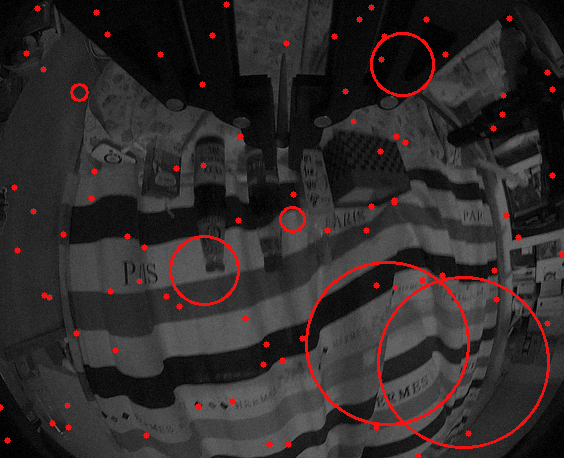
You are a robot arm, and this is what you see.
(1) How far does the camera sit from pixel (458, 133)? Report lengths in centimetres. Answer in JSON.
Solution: {"value_cm": 16.5}
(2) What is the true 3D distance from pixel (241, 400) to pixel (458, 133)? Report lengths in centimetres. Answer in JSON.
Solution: {"value_cm": 49.9}
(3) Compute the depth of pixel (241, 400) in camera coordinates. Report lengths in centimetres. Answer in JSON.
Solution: {"value_cm": 27.2}
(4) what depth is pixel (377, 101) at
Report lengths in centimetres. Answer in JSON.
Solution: {"value_cm": 6.5}
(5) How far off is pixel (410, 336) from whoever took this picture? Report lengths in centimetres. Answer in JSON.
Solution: {"value_cm": 41.3}
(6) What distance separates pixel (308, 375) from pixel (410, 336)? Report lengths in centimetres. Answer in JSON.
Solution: {"value_cm": 27.8}
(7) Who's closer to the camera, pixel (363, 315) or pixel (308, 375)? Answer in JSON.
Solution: {"value": "pixel (308, 375)"}
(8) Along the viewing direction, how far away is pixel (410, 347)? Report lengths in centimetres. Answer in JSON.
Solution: {"value_cm": 39.9}
